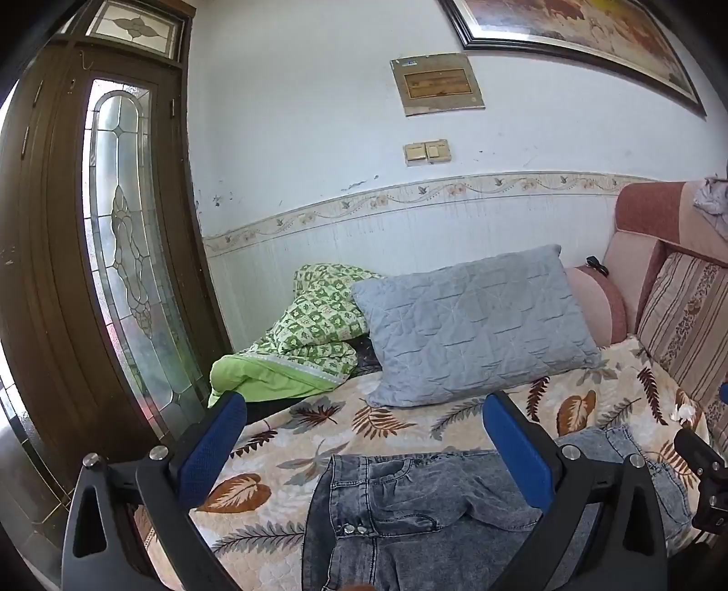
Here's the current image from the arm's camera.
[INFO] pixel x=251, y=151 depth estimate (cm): 105.0
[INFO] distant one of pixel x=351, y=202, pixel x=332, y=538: pixel x=351, y=202
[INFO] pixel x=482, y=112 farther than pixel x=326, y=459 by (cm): 28.2
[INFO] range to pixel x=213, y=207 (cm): 117.3
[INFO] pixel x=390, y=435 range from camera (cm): 58.7
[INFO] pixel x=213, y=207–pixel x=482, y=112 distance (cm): 129.4
